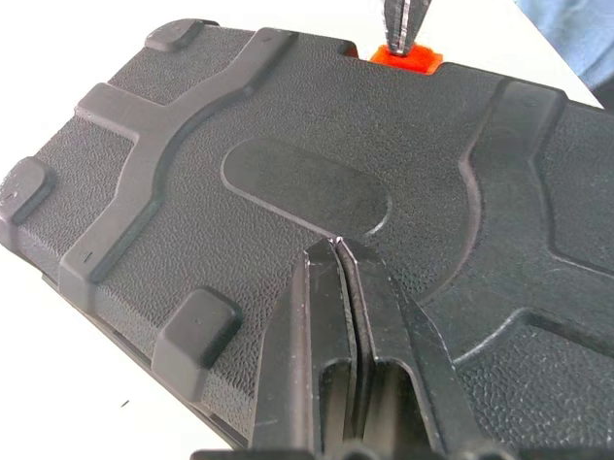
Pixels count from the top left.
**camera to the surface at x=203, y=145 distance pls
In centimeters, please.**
15.4 centimeters

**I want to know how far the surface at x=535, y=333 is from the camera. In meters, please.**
0.097 meters

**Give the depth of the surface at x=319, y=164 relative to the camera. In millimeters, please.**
137 millimeters

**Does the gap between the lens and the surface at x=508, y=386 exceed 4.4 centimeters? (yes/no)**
Yes

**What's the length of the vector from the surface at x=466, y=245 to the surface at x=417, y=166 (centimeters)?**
3.3 centimeters

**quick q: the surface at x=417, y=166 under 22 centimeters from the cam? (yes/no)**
Yes

